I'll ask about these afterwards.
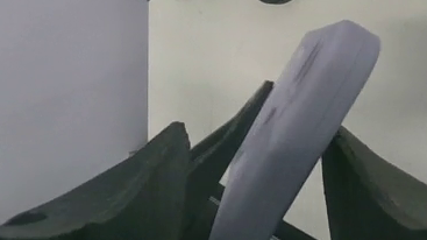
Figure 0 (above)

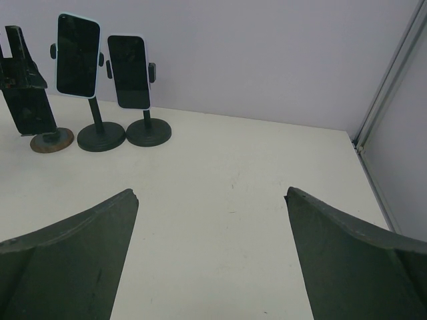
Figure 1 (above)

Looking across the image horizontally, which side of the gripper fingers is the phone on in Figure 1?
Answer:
Left
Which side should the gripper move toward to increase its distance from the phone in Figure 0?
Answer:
Left
